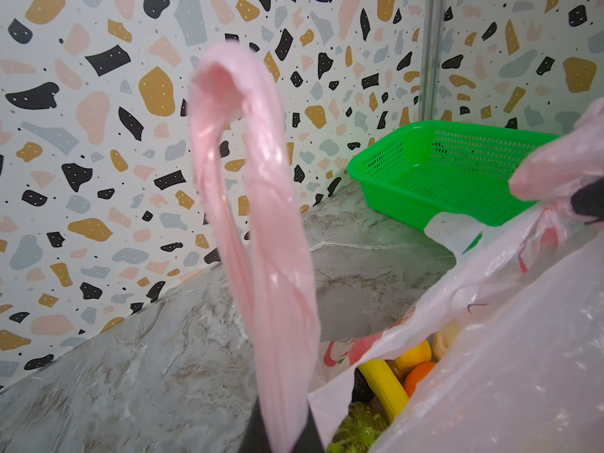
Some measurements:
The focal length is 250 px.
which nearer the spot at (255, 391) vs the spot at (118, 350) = The spot at (255, 391)
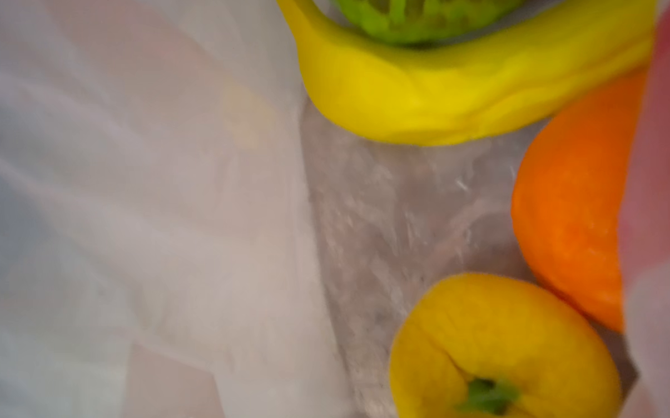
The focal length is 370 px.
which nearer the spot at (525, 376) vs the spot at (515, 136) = The spot at (525, 376)
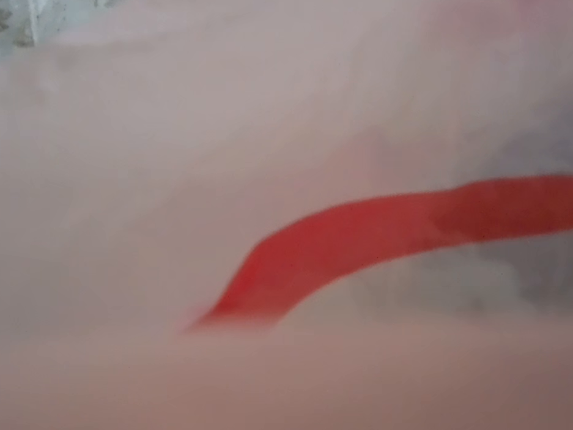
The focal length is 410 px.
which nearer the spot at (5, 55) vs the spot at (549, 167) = The spot at (549, 167)
